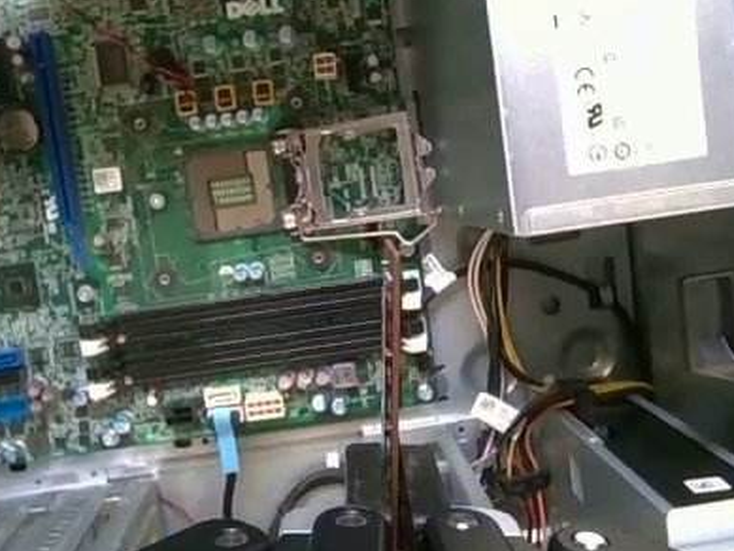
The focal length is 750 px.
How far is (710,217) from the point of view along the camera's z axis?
0.28 meters

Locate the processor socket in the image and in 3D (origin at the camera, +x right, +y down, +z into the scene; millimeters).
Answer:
[242,189], at (-59, -41, 353)

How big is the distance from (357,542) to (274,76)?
0.28m

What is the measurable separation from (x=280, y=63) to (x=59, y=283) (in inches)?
5.89

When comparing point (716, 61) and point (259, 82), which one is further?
point (259, 82)

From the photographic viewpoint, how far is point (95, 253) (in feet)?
1.16

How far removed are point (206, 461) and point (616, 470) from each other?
0.681 ft

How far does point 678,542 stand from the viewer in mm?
237

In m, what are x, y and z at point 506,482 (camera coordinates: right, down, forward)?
(0.066, 0.097, 0.355)

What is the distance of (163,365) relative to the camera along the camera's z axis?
14.02 inches

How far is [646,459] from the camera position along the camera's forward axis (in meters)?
0.28

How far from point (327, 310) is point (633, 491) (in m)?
0.16

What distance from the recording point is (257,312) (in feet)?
1.17

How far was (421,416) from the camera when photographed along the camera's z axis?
1.254ft

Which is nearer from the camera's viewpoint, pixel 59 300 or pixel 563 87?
pixel 563 87

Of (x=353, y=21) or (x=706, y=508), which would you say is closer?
(x=706, y=508)

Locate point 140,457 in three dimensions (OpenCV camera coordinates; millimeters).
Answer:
(-116, 93, 377)

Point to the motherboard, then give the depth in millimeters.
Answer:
(168,163), 350 millimeters

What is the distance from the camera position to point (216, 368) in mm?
358
